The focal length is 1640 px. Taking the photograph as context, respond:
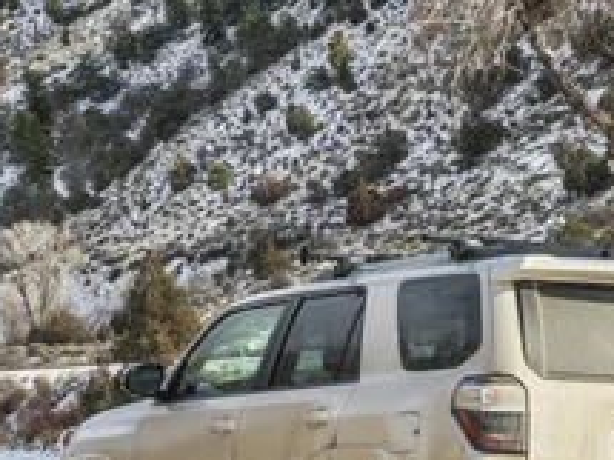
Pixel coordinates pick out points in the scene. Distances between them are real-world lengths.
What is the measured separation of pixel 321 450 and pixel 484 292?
1.13 meters

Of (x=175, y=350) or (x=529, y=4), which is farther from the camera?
(x=175, y=350)

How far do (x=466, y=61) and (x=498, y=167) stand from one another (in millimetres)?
43094

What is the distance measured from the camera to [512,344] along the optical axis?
6.71m

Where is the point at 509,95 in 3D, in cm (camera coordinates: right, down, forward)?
(812, -537, 6594)

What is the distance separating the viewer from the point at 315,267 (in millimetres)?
55425

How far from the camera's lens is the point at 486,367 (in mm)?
6696

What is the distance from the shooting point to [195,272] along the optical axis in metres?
65.6

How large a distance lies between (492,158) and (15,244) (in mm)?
21398

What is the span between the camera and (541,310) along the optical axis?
6.86 m

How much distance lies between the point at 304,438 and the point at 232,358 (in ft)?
3.83

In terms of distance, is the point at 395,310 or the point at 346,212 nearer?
the point at 395,310

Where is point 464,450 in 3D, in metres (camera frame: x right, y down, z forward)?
(0.63, 0.89, 6.59)

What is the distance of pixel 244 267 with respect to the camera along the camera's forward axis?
207 ft

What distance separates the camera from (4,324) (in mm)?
68261

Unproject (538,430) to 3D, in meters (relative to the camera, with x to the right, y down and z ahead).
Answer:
(0.93, 0.80, 6.56)

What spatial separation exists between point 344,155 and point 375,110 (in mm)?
3358

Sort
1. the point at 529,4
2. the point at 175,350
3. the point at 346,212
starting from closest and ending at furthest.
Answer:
the point at 529,4, the point at 175,350, the point at 346,212

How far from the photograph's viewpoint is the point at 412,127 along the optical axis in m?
68.8

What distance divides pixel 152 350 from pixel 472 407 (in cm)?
2898

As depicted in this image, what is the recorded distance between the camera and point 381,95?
73.4 m

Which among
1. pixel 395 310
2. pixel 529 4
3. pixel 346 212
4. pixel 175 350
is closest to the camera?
pixel 395 310
